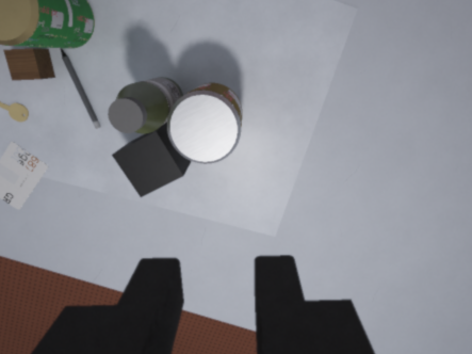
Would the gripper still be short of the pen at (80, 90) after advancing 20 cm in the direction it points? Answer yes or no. Yes.
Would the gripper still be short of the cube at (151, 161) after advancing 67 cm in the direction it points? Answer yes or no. No.
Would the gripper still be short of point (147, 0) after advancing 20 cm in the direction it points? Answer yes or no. Yes.
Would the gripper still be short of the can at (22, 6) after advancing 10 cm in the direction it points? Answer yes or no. Yes.
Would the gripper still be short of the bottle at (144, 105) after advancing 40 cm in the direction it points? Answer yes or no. No.
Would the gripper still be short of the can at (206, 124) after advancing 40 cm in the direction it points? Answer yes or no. No.
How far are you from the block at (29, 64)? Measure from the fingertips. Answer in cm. 40.1
